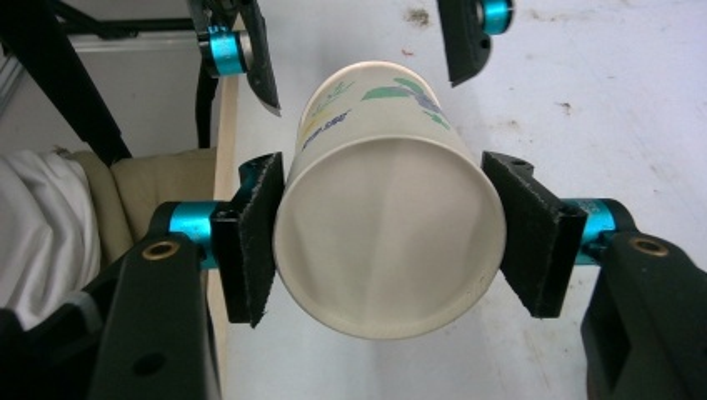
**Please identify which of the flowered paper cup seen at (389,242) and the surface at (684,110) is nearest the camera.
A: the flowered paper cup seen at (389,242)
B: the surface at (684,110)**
A

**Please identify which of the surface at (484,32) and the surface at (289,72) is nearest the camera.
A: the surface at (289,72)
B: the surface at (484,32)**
B

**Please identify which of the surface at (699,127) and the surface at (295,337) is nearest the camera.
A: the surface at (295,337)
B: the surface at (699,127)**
A

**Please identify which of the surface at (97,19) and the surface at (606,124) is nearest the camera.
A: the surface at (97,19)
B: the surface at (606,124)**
B

